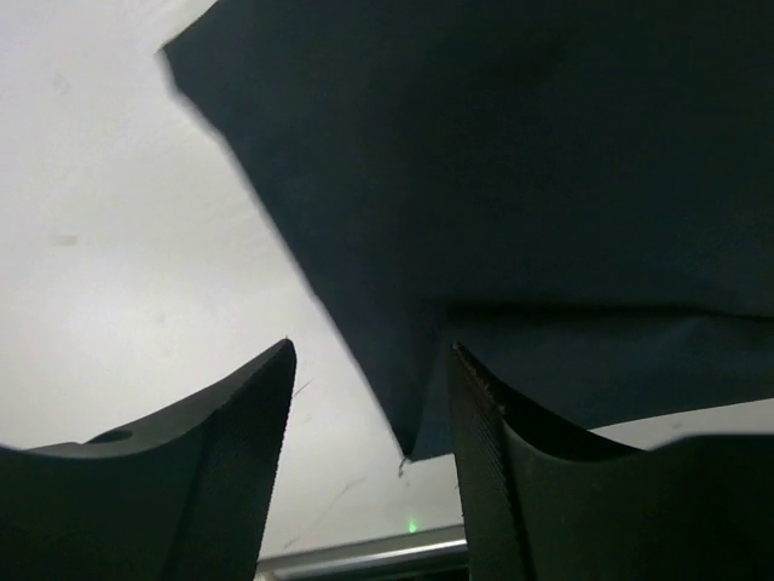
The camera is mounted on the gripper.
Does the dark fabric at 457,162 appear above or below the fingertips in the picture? above
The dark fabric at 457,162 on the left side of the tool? no
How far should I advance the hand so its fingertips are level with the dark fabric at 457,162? about 6.7 cm
